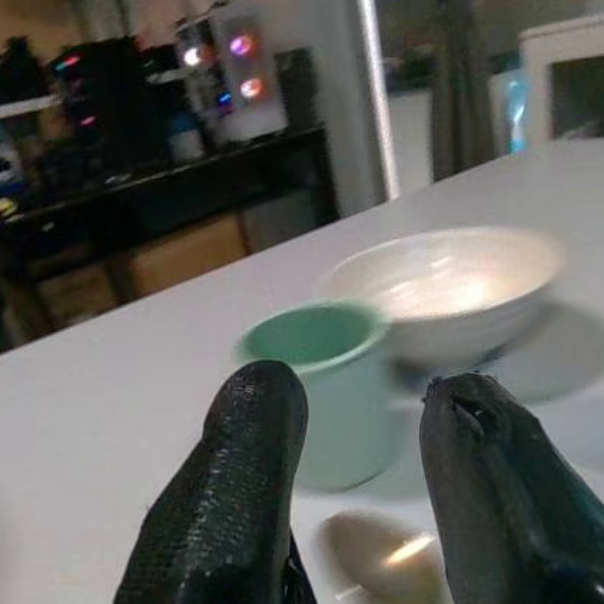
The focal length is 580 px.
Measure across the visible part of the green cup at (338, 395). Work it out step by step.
Actual size ~ 10.8 cm
Opposite edges: (297, 307), (376, 476)
Apparent size = sqrt((376 - 297)**2 + (476 - 307)**2) = 187 px
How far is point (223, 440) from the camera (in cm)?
7.4
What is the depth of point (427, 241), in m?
0.47
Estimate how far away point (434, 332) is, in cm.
34.3
